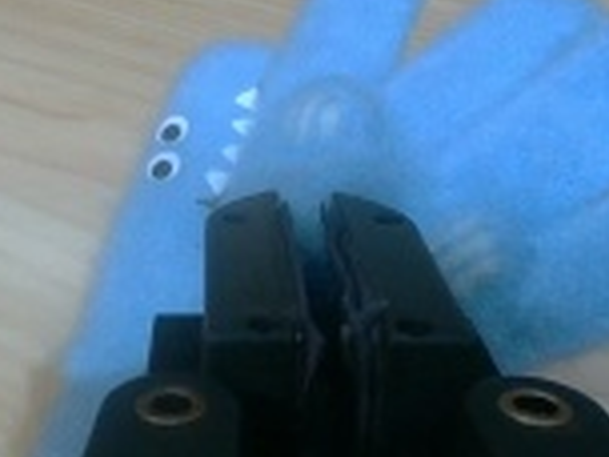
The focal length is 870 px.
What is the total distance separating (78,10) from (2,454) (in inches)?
5.06

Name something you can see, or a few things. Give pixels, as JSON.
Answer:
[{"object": "fuzzy blue monster-face glove", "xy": [546, 130]}]

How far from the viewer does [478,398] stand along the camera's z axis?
0.246 feet

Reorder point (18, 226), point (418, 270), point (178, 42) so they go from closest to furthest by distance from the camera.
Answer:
point (418, 270), point (18, 226), point (178, 42)

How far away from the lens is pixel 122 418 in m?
0.070

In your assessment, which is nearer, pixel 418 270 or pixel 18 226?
pixel 418 270

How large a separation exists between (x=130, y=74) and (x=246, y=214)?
127mm

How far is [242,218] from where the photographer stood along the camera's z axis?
11.4 cm

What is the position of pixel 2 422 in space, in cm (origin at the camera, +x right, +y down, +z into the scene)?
(-6.4, 4.1, 17.9)

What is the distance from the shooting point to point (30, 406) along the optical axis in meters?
0.181

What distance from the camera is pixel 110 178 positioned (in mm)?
212

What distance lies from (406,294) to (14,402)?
0.123 m

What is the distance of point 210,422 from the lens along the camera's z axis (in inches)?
2.80

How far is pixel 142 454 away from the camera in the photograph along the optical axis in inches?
2.60

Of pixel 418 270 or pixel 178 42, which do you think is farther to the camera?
pixel 178 42

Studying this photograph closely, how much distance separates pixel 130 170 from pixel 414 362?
0.482 feet

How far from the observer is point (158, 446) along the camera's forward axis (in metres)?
0.067

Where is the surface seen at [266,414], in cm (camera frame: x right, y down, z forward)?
(-0.4, 1.7, 8.1)
